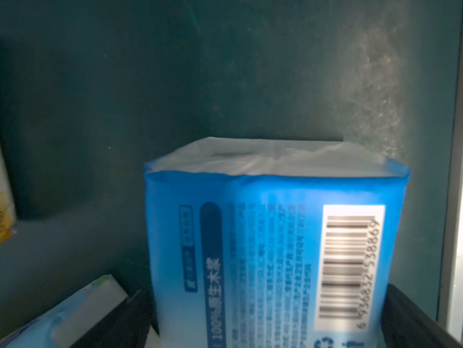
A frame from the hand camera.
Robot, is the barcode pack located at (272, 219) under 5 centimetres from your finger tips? Yes
